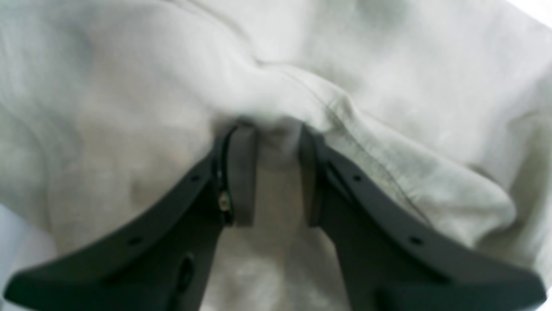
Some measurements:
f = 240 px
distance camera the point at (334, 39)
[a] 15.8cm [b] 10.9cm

[b] 10.9cm

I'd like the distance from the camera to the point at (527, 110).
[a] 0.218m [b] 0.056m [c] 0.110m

[c] 0.110m

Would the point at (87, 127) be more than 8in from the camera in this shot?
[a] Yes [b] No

[b] No

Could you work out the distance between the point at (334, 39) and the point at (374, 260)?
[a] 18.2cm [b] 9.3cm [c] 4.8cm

[b] 9.3cm

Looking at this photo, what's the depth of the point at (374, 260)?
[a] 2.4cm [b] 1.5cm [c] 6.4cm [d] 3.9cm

[c] 6.4cm

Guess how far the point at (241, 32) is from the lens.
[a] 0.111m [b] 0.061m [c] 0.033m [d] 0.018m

[a] 0.111m

